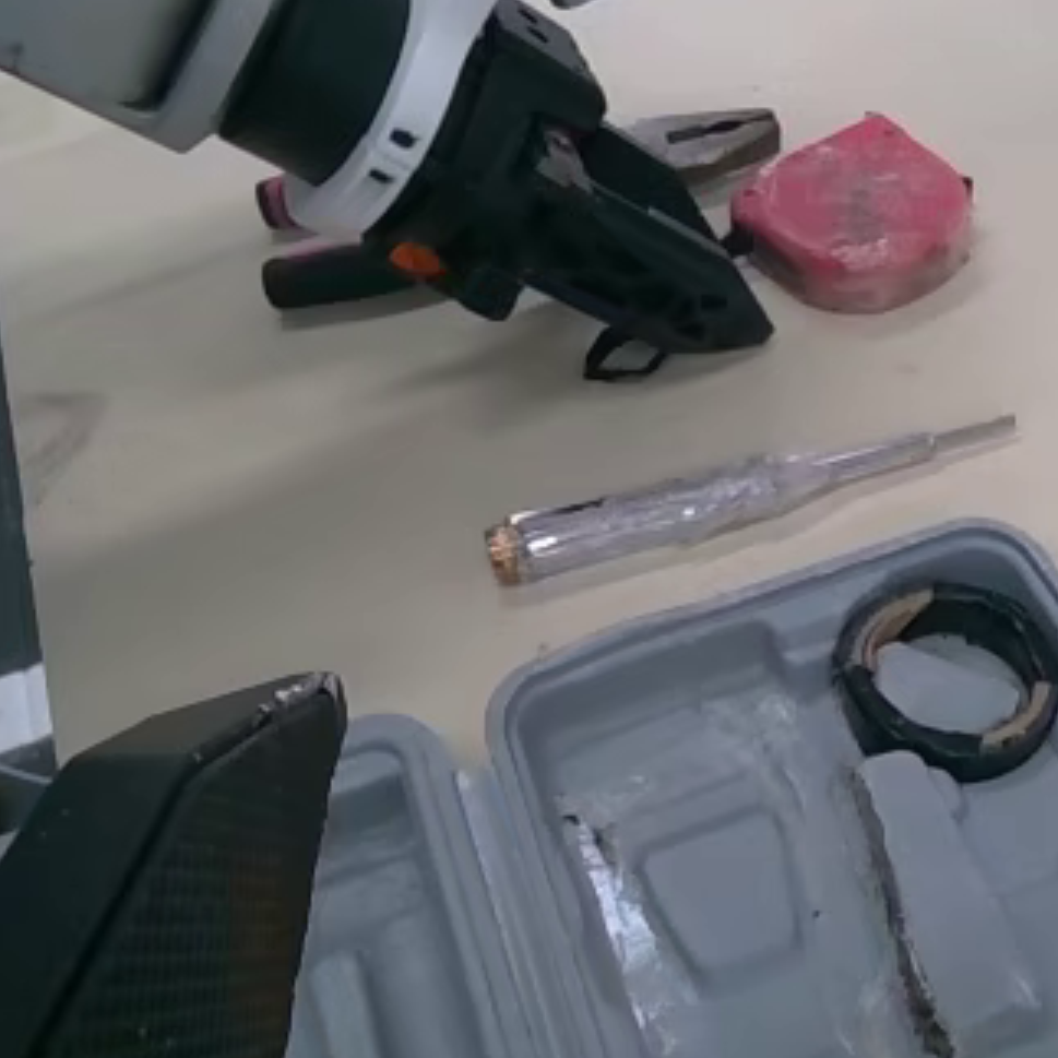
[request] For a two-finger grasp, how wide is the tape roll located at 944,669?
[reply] 4.5cm.
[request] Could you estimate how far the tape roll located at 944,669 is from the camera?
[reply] 26.4cm.
